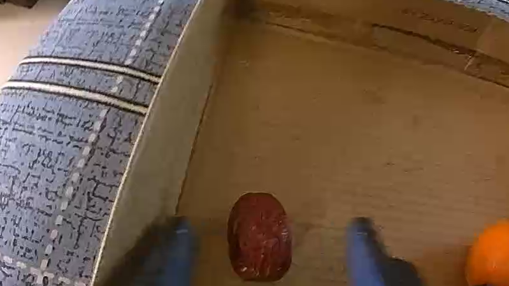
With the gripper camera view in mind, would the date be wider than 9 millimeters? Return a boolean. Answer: true
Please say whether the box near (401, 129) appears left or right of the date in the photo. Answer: right
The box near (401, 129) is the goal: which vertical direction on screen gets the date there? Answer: up
